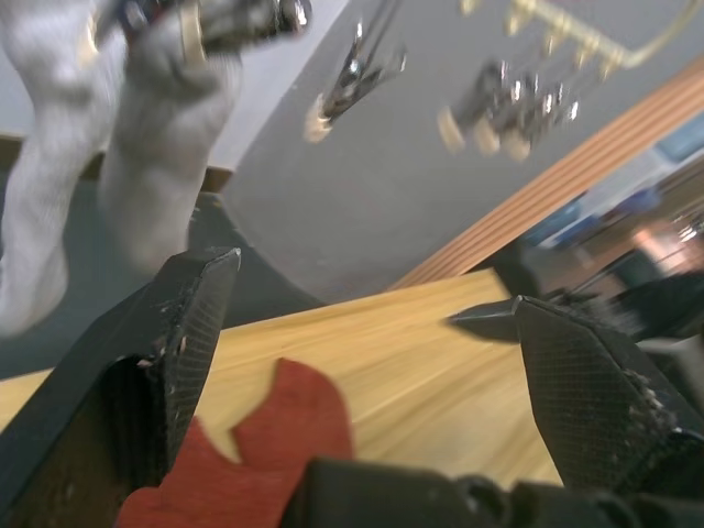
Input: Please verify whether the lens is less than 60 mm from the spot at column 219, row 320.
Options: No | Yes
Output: No
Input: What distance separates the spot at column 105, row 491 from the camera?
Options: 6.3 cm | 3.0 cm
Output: 6.3 cm
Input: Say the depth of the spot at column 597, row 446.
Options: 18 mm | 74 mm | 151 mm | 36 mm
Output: 74 mm
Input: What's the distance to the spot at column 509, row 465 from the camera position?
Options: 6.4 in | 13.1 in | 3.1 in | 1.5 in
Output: 13.1 in
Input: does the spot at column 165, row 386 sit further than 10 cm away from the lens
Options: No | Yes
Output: No
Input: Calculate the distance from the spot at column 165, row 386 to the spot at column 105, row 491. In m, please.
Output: 0.019 m
